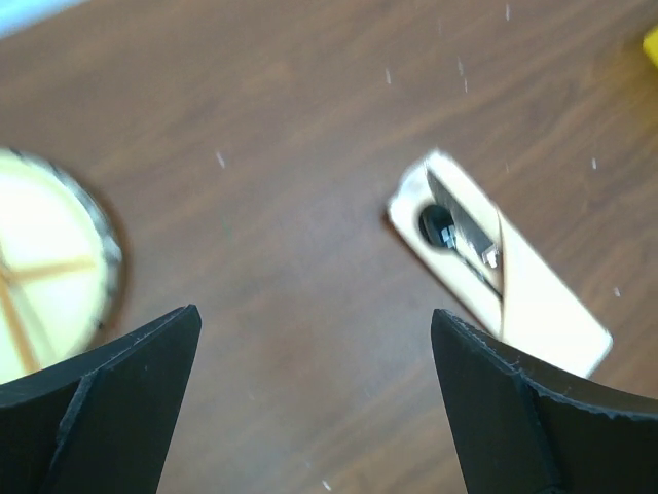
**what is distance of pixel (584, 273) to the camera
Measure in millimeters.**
417 millimeters

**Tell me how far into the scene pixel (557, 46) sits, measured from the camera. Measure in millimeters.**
449 millimeters

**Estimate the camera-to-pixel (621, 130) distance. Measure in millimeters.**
448 millimeters

